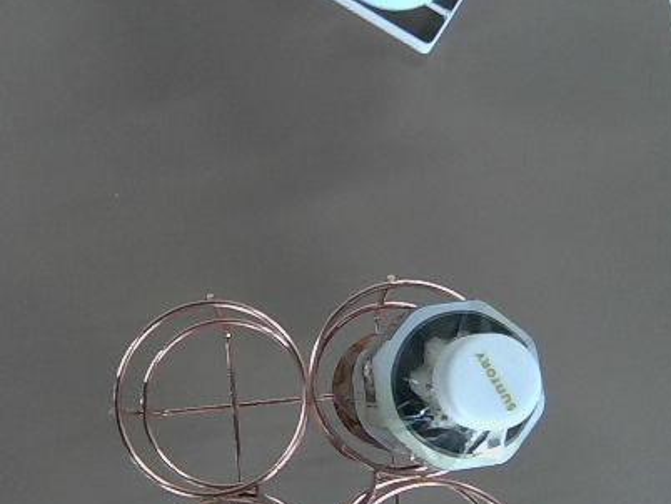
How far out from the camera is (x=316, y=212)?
1.769ft

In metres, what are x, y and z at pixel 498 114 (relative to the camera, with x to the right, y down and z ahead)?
(0.110, -0.093, 0.538)

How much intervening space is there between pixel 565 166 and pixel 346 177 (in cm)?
14.7

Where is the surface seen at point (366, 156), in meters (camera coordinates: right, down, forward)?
(0.021, -0.066, 0.540)

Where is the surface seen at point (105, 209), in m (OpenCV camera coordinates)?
(-0.163, -0.030, 0.544)

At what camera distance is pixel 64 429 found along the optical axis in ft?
1.768

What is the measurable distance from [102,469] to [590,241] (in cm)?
37.1

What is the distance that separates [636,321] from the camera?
1.742ft

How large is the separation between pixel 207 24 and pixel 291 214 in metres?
0.147

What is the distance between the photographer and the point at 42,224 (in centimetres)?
54.4

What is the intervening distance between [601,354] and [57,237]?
1.260 ft

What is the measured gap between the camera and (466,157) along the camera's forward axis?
538mm

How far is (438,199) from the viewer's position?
1.762 feet

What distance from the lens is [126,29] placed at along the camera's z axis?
1.796ft

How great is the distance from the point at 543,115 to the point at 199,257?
10.01 inches

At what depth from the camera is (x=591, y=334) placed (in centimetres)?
53.1

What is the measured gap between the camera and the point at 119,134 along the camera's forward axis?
545 millimetres
